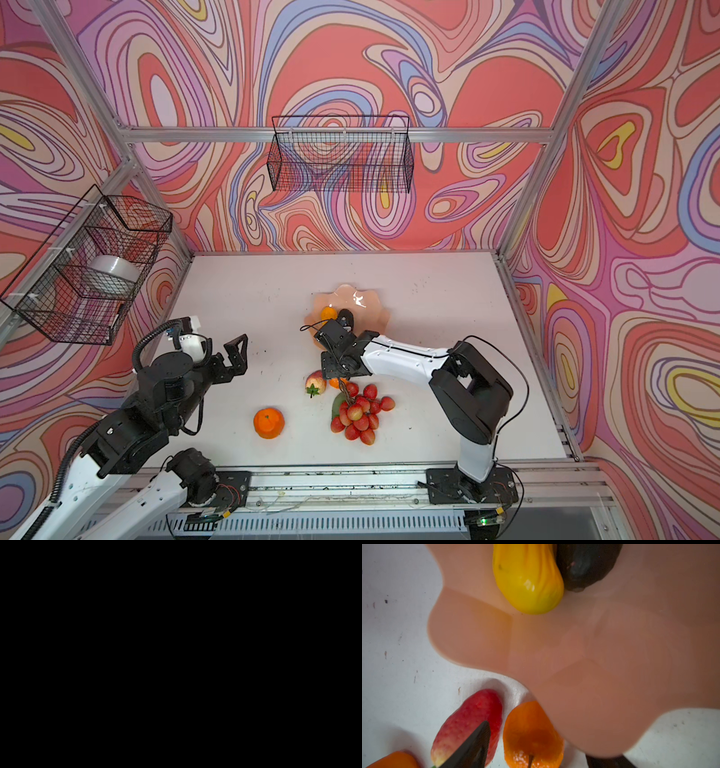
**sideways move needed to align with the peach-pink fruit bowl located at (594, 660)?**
right: 4.6 cm

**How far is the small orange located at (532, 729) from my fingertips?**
0.6 cm

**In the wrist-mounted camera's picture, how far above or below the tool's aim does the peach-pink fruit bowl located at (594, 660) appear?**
up: 4.3 cm

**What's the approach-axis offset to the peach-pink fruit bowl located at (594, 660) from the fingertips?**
1.9 cm

